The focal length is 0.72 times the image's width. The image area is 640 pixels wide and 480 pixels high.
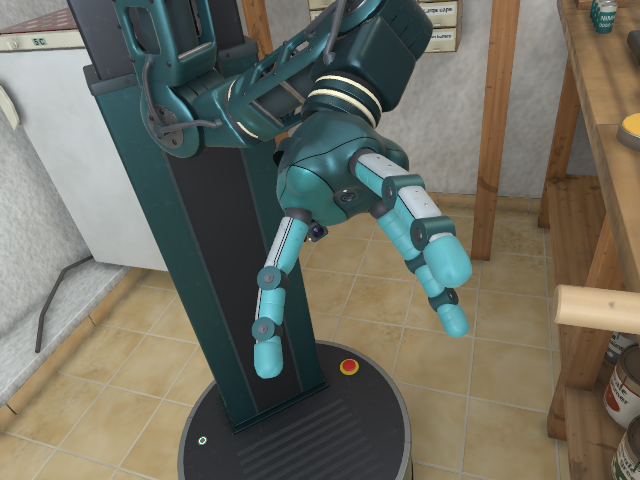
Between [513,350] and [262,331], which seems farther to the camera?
[513,350]

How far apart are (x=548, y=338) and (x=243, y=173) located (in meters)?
1.181

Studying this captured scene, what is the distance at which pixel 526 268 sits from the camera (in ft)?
5.682

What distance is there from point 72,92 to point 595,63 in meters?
1.378

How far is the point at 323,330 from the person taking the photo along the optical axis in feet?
5.304

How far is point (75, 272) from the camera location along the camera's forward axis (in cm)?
190.3

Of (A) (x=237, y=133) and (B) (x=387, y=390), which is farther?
(B) (x=387, y=390)

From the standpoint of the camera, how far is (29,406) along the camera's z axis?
151.8cm

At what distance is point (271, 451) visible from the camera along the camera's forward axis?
1.026 meters

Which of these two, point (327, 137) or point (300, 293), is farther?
point (300, 293)

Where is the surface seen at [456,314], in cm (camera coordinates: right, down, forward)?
(10.3, 5.6, 35.2)

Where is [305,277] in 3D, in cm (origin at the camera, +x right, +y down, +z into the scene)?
(-5.8, 14.9, 185.0)

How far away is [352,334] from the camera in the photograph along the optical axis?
1.586 metres

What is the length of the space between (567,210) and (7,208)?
1.946m

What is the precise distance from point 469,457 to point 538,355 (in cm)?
41.3

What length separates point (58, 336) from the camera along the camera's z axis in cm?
162.6

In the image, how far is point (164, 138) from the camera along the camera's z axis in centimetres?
53.4

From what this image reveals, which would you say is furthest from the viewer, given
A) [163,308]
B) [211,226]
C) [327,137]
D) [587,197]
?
[163,308]

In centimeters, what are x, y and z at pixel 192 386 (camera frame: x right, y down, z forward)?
(-41.0, 47.1, 149.9)

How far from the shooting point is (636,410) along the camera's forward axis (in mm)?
939

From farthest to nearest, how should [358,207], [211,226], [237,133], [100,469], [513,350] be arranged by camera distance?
[513,350] → [100,469] → [211,226] → [237,133] → [358,207]

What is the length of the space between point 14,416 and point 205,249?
3.840 feet

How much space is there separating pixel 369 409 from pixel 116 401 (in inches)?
34.53
